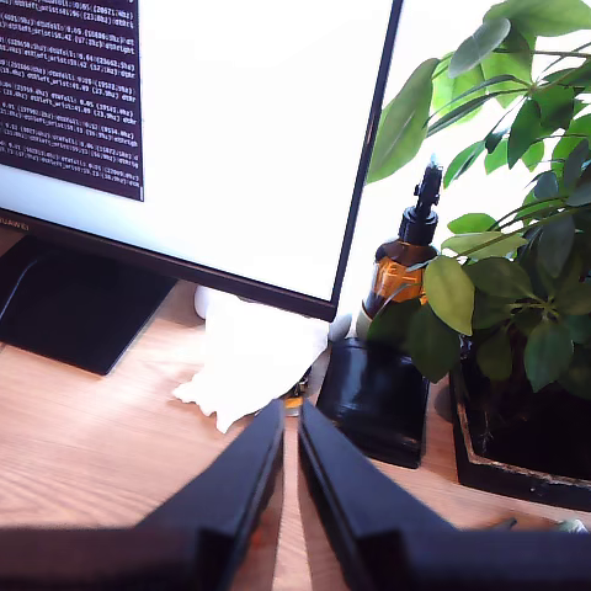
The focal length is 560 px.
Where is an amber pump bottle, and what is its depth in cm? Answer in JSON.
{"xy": [398, 282], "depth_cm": 47.9}
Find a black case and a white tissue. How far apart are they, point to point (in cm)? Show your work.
Black case: at (373, 394), depth ≈ 48.1 cm
White tissue: at (264, 347), depth ≈ 47.9 cm
Offset in the image plane ≈ 10.2 cm
Depth offset = 48.1 - 47.9 = 0.2 cm
Distance = √(offset in the image plane² + depth offset²) = √(10.2² + 0.2²) = 10.2 cm
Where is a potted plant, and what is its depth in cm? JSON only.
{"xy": [542, 317], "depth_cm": 33.5}
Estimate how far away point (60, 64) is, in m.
0.374
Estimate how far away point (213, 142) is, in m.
0.370
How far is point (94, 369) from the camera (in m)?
0.501
